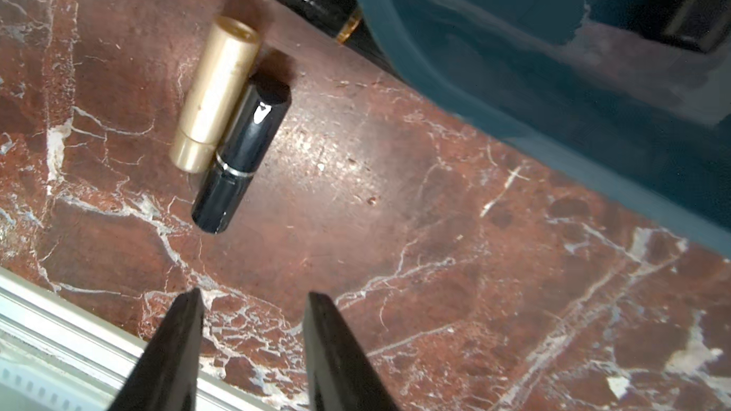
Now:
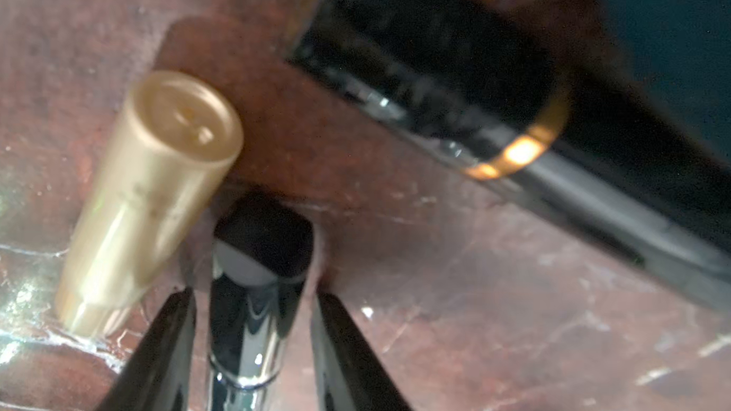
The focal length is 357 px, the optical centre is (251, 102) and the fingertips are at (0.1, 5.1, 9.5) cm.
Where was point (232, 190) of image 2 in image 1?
[254, 69]
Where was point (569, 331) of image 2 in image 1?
[432, 173]
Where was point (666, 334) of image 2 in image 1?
[482, 172]
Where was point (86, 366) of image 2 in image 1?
[143, 236]
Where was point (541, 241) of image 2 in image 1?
[401, 106]
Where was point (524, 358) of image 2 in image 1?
[413, 198]
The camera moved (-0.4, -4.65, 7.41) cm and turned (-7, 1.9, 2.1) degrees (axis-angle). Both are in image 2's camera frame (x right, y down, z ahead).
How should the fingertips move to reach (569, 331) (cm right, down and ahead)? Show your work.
Same point in image 1: (432, 173)
Lens distortion: small
With the camera's turn undone = (432, 173) rotated by (7, -1.9, -2.1) degrees = (416, 122)
Shift in y = 122 - 331 = -209 px
Pixels from centre = 122 - 102 = 20 px
Depth = (focal length * move down - pixels from centre * move ahead) / shift = (357 * (-4.65) - 20 * 7.41) / (-209) = (-1660.05 - 148.2) / (-209) = -1808.25 / (-209) = 8.7 cm
Right of the camera: about 7.7 cm
Down from the camera: about 5.2 cm
Offset = (right, down, depth) - fingertips = (7.7, 5.2, 8.7) - (0.1, 5.1, 9.5) = (7.6, 0.1, -0.8) cm
Between the fingers? no
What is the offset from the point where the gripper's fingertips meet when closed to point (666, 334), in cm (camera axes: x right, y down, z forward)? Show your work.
Same point in image 1: (482, 172)
Lens distortion: small
With the camera's turn undone = (482, 172) rotated by (7, -1.9, -2.1) degrees = (464, 119)
Shift in y = 119 - 334 = -215 px
Pixels from centre = 119 - 102 = 17 px
Depth = (focal length * move down - pixels from centre * move ahead) / shift = (357 * (-4.65) - 17 * 7.41) / (-215) = (-1660.05 - 125.97) / (-215) = -1786.02 / (-215) = 8.3 cm
Right of the camera: about 9.7 cm
Down from the camera: about 5.1 cm
Offset = (right, down, depth) - fingertips = (9.7, 5.1, 8.3) - (0.1, 5.1, 9.5) = (9.6, 0.0, -1.2) cm
Between the fingers? no
